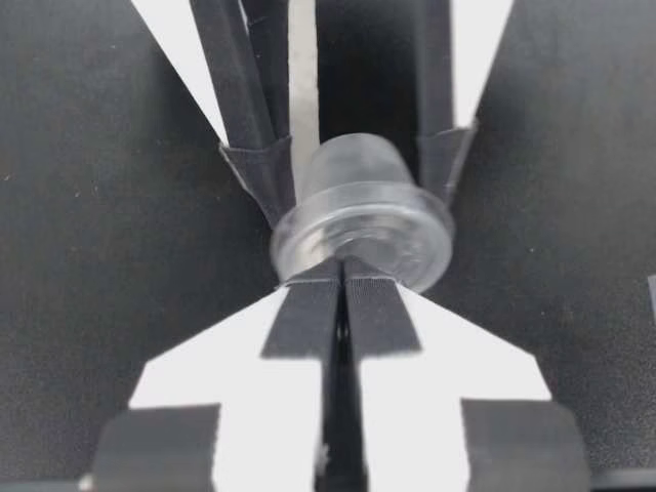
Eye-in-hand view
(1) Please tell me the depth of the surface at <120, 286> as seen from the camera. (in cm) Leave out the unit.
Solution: 18.4
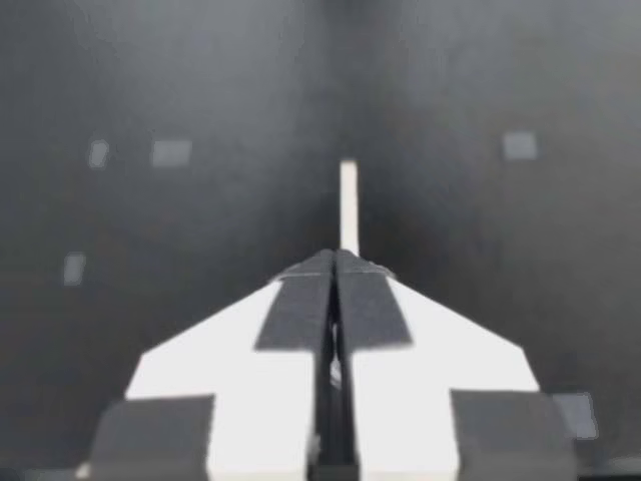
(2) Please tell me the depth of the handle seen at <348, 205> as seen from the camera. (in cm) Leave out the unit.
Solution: 35.5
